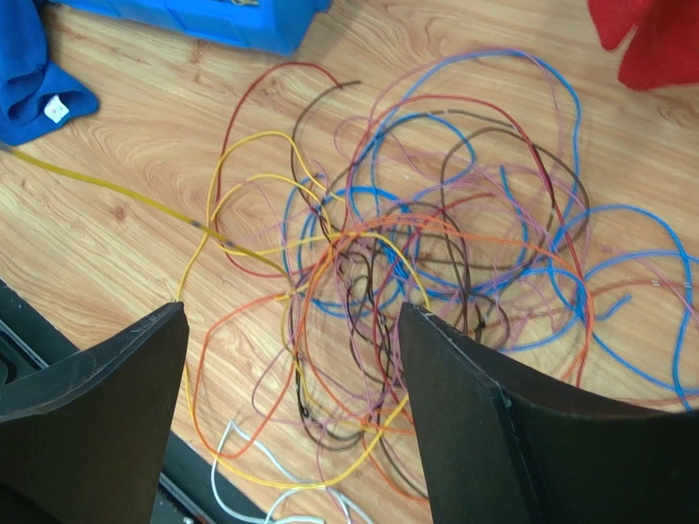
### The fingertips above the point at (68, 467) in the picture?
Yes.

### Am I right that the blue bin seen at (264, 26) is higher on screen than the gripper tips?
Yes.

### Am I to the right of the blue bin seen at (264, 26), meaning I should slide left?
Yes.

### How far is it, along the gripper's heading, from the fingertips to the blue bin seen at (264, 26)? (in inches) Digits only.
10.6

